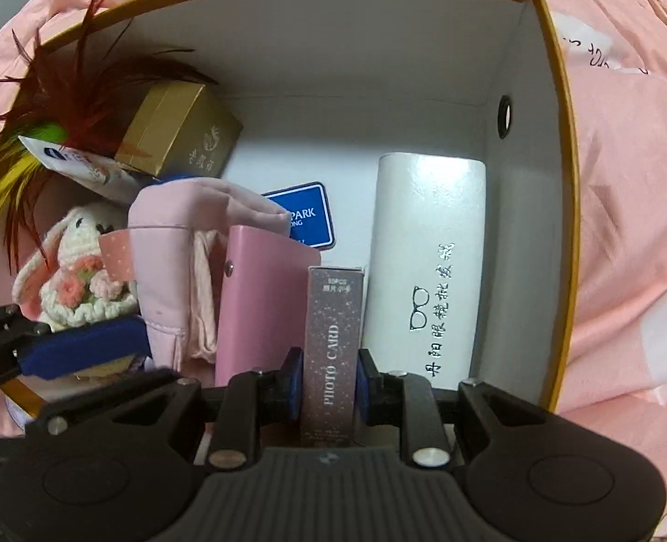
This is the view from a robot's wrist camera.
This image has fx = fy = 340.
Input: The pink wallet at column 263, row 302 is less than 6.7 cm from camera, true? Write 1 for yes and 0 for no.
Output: 0
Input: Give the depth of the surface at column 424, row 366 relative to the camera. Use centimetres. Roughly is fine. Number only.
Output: 16
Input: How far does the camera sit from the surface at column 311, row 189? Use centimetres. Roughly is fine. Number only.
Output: 20
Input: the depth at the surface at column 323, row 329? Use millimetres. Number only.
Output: 116
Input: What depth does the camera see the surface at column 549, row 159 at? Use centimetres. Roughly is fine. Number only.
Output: 9
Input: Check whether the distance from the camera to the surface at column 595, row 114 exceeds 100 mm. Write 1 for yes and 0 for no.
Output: 1
